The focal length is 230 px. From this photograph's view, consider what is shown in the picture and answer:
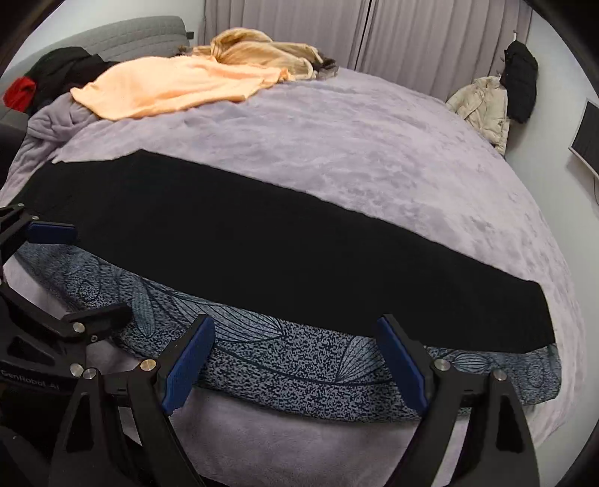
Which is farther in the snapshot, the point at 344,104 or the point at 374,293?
the point at 344,104

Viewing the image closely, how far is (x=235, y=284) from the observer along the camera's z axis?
0.149 meters

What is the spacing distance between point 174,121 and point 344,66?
5.346 feet

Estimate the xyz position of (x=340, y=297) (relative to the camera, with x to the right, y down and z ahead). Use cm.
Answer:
(3.2, 2.8, 15.0)

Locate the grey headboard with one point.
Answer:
(124,33)

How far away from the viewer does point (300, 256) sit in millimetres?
167

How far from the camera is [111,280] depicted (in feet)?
0.451

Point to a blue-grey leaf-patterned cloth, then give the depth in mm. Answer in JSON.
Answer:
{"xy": [292, 378], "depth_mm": 114}

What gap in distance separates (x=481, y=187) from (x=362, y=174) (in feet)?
0.923

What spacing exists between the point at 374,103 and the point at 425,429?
0.700 meters

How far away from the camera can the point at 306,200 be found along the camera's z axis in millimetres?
208

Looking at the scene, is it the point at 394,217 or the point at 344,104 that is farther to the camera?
the point at 344,104

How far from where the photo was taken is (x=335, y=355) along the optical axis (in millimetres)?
124

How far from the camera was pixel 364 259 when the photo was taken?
17.1cm

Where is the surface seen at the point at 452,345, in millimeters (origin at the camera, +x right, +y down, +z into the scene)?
(117, 66, 129)

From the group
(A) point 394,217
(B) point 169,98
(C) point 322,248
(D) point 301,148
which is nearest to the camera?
(C) point 322,248

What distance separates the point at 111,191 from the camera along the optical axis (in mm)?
194

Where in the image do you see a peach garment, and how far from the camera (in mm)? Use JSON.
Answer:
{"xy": [168, 87], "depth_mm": 431}

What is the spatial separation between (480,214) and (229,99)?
529mm

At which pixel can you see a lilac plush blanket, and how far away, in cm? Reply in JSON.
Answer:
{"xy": [374, 149], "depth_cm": 32.3}

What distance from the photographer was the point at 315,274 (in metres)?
0.160
